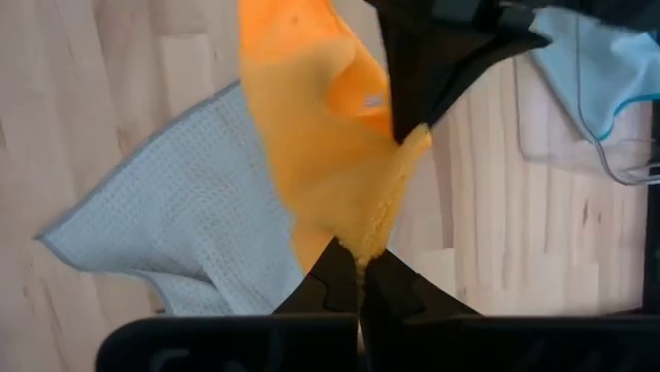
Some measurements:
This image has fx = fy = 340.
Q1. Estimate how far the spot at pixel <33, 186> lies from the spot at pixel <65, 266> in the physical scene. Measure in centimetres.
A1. 7.9

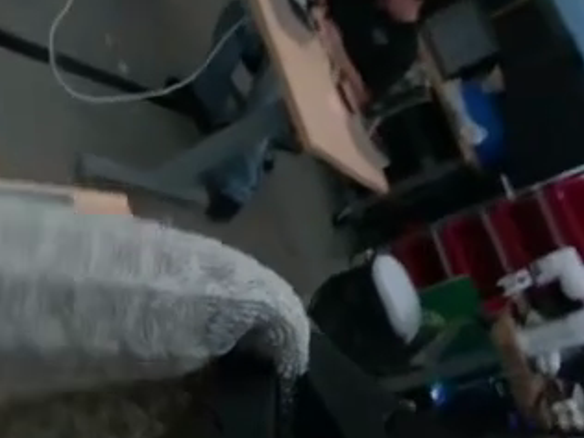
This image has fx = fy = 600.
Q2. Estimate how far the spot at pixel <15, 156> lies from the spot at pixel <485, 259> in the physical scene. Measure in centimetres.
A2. 304.8

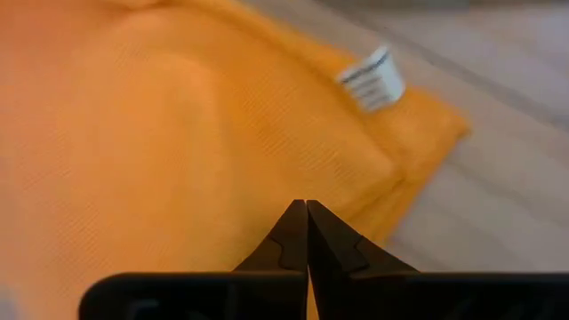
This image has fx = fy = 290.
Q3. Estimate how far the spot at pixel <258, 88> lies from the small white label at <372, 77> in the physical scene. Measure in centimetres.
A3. 5.1

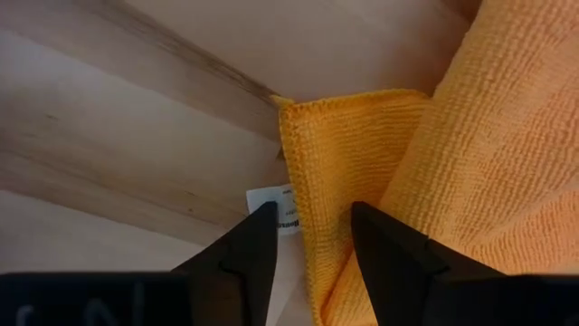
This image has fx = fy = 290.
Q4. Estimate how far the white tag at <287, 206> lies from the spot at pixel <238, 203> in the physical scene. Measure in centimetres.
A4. 1.7

